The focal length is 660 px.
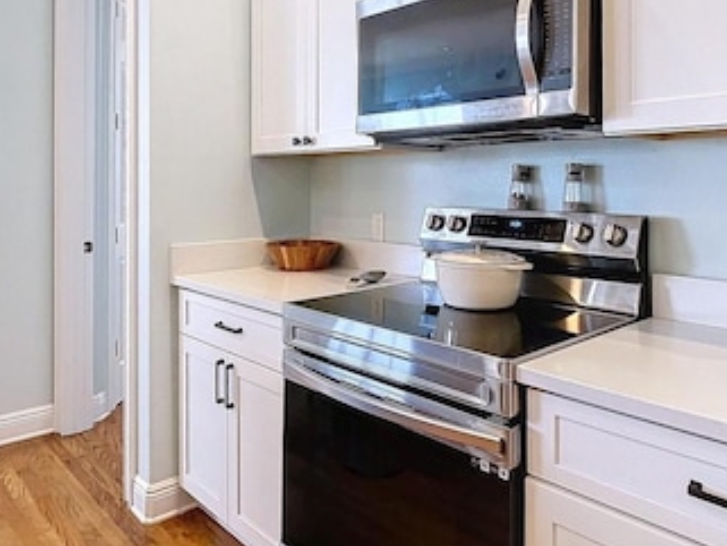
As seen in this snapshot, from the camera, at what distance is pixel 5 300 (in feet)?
10.7

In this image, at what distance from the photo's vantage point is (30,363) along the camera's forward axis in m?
3.38

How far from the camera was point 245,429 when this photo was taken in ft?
7.10

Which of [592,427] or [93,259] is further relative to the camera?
[93,259]

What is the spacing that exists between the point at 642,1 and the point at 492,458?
1025 mm

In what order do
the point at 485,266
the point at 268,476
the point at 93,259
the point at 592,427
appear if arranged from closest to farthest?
the point at 592,427 < the point at 485,266 < the point at 268,476 < the point at 93,259

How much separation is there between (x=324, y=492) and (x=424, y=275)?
736 mm

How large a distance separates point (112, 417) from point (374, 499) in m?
2.41

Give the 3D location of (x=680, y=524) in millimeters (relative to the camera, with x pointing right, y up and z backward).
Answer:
(510, -394, -1106)

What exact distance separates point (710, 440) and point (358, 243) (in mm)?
1723

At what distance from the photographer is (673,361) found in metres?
1.32

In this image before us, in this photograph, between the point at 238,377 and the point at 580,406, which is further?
the point at 238,377

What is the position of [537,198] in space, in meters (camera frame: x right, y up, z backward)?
(0.53, 0.23, -1.97)

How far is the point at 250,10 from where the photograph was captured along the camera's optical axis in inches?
101

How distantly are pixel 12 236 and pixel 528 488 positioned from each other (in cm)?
280

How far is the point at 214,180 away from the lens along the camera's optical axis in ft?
8.39

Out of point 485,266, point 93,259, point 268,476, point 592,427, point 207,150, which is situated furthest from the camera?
point 93,259

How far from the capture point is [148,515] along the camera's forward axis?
8.47 feet

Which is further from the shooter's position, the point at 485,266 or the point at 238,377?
the point at 238,377

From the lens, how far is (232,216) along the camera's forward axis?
8.65 ft

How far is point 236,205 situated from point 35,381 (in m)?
1.53

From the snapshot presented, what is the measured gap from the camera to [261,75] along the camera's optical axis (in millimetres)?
2549

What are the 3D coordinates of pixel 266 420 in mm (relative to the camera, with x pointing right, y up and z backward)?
(-280, -417, -2067)
